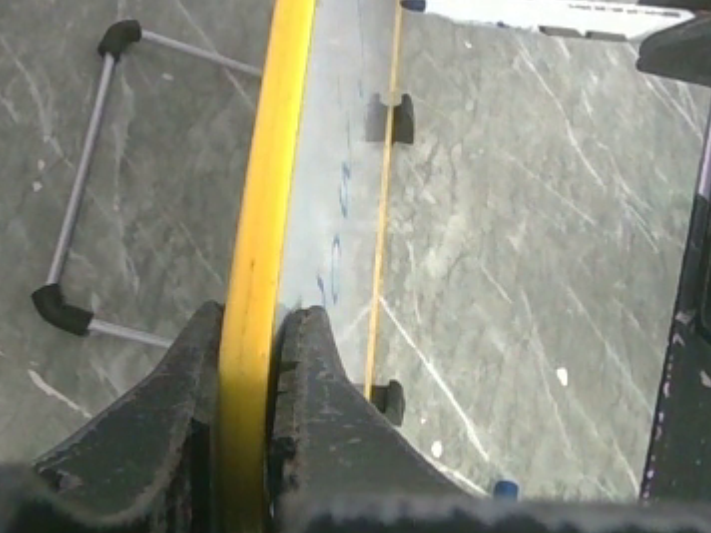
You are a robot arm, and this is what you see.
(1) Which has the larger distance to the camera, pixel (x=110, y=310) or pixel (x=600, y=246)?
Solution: pixel (x=600, y=246)
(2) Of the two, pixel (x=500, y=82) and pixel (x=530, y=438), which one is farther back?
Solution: pixel (x=500, y=82)
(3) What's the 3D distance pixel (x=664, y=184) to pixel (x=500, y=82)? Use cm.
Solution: about 15.5 cm
